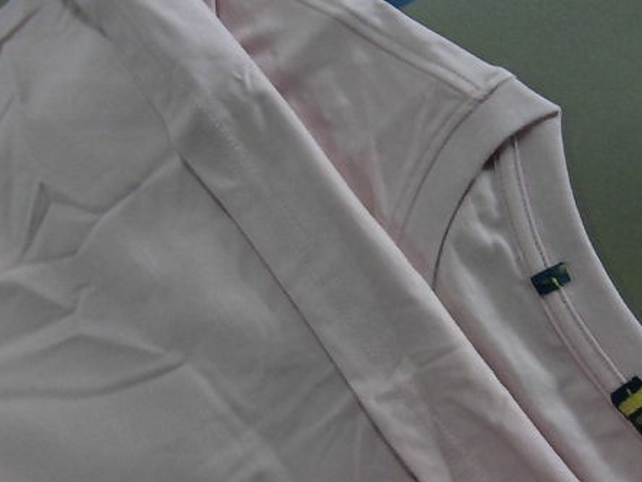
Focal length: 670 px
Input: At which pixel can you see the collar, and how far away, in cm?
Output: (586, 329), 22.7 cm
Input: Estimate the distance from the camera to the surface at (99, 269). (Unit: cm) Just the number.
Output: 27.9
